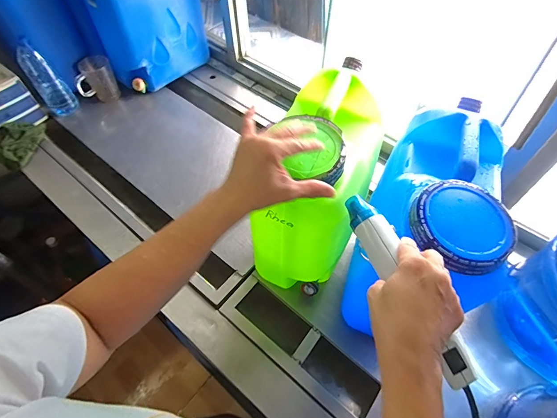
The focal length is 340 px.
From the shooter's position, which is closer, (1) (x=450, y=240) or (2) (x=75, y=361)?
(2) (x=75, y=361)

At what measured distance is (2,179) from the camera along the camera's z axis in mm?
1305

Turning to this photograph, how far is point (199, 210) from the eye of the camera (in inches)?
15.28

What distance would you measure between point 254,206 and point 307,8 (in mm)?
1310

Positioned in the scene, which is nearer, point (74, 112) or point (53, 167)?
point (53, 167)

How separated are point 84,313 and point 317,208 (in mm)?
293

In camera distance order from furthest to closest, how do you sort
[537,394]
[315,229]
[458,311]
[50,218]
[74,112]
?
[50,218] → [74,112] → [537,394] → [315,229] → [458,311]

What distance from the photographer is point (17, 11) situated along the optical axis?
0.95m

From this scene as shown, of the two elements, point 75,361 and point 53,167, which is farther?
point 53,167

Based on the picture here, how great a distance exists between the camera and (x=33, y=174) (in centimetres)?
105.9

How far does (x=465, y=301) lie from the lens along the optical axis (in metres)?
0.78

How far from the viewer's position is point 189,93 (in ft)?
4.13

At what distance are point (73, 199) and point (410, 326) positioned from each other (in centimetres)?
96.9

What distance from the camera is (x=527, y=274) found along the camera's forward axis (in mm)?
680

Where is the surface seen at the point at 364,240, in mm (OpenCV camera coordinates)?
(101, 35, 394)

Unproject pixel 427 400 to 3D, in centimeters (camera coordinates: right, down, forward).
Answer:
(11.6, 14.6, 26.8)

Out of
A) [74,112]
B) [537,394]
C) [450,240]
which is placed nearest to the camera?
[450,240]

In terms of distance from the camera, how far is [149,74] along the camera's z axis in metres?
1.14

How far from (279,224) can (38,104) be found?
1019mm

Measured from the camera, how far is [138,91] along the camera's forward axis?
1.18m

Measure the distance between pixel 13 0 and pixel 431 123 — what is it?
114.3cm

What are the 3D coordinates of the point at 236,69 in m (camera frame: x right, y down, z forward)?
(-0.161, -0.542, 1.273)

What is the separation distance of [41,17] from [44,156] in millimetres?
409
